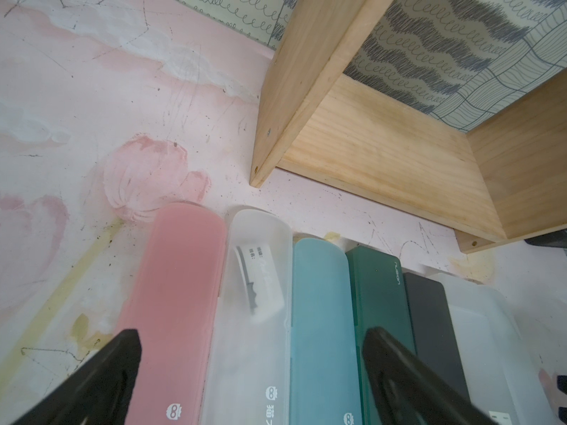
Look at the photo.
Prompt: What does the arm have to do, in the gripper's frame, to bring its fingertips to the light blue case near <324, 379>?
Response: 0.07 meters right, then 0.15 meters down, then 0.07 meters forward

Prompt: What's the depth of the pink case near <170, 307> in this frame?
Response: 0.21 meters

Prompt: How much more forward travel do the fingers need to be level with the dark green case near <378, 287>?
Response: 0.15 meters

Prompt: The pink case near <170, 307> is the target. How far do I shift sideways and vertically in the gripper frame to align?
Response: 0.07 meters left, then 0.08 meters down

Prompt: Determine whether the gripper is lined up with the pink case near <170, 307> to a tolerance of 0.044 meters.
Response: no

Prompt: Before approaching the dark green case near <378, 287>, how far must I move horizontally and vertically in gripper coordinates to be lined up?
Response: 0.15 meters right, then 0.12 meters down

